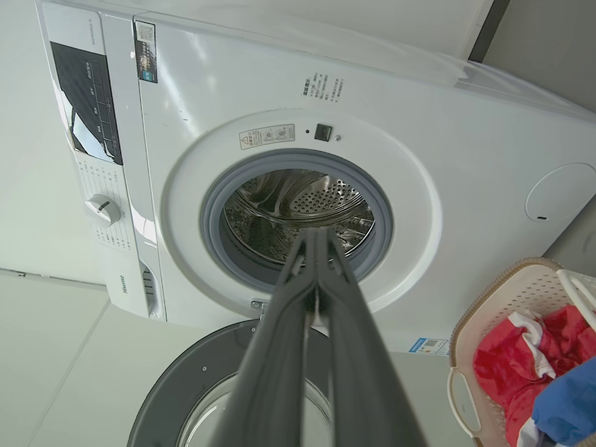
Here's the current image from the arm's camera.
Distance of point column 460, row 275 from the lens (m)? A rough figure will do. 0.58 metres or so.
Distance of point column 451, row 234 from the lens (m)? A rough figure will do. 0.51 metres or so.
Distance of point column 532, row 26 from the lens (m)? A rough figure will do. 0.68 metres or so.
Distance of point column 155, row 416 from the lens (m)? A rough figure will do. 0.56 metres or so.
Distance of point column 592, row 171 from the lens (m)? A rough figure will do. 0.43 metres or so.
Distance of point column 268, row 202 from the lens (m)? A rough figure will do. 0.95 metres or so.
